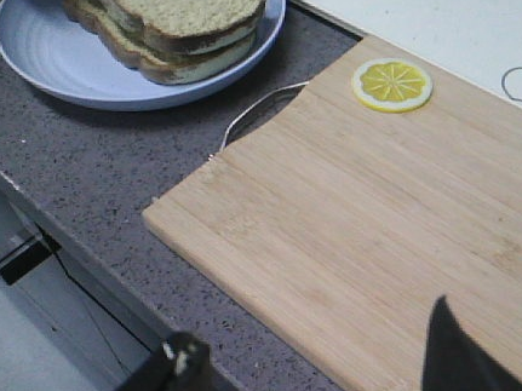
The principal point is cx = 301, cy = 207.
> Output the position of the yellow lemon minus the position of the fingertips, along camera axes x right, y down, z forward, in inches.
(2.4, -4.8, 12.5)
